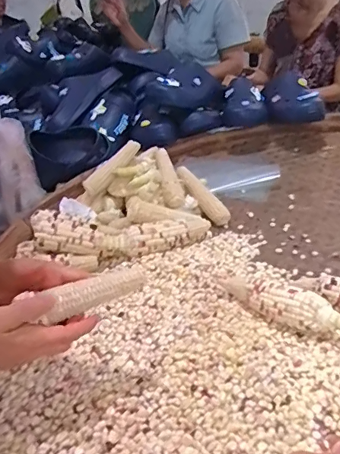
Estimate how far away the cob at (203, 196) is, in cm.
91.6
